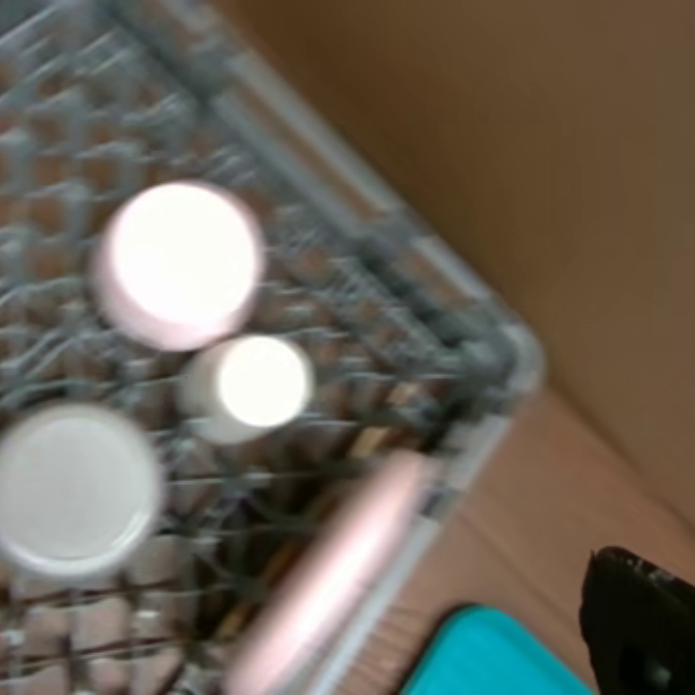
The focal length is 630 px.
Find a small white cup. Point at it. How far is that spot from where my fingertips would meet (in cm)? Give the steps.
Where the fingertips would meet: pixel (279, 570), depth ≈ 9.5 cm
Small white cup: pixel (248, 383), depth ≈ 38.6 cm
Forward = object depth - fingertip depth = 38.6 - 9.5 = 29.1 cm
Right of the fingertips ≈ -2.2 cm
Down from the fingertips ≈ -1.3 cm
Straight-line distance = √(forward² + right² + down²) = √(29.1² + (-2.2)² + (-1.3)²) = 29.2 cm
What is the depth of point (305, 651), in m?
0.304
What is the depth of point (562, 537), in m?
0.575
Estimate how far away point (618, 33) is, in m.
0.325
